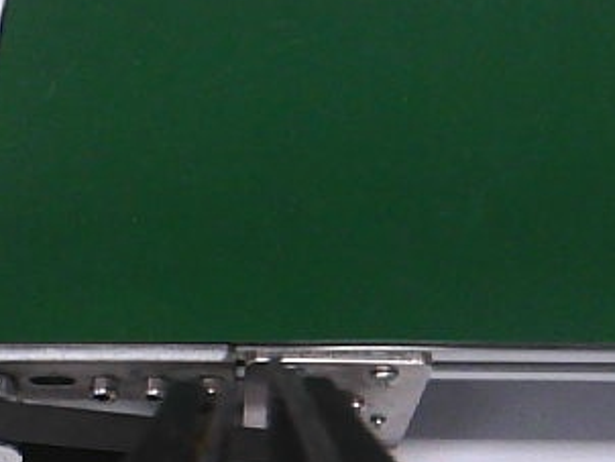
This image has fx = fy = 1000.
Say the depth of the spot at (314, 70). 30.8 centimetres
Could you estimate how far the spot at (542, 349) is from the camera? 26.6 centimetres
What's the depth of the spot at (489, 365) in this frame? 27.0 centimetres
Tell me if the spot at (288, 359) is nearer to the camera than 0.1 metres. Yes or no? no
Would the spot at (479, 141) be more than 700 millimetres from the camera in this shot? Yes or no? no
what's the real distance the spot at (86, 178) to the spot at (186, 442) 19.6 centimetres
